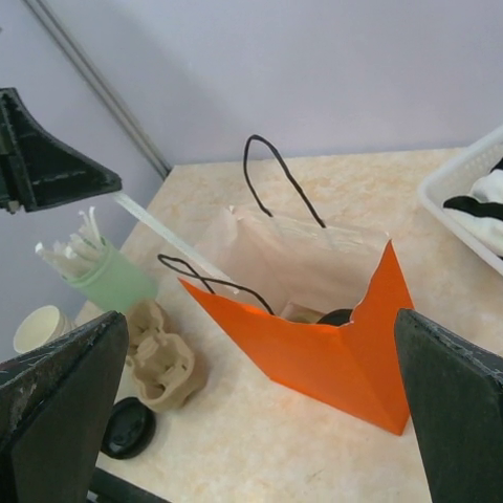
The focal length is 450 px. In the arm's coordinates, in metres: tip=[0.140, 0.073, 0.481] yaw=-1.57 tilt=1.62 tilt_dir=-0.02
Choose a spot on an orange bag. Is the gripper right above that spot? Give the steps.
Orange bag: pixel (292, 266)
Where the gripper would land: below the image
Offset right in the image: about -0.092 m
Offset up in the image: about 0.309 m
Image right, in the arm's axes = (cos(yaw), sin(yaw)) = (cos(-1.57), sin(-1.57)) = (0.001, -1.000)
Image up, in the arm's axes = (-sin(yaw), cos(yaw)) = (1.000, 0.001)
Move = offset right * image right + offset up * image up = -0.092 * (0.001, -1.000) + 0.309 * (1.000, 0.001) = (0.309, 0.092) m
New position = tip + move = (0.140, 0.073) + (0.309, 0.092) = (0.449, 0.165) m
Distance to move = sqrt(0.309^2 + 0.092^2) = 0.322 m
Lined up (within 0.02 m)? 0.322 >= 0.02, so no
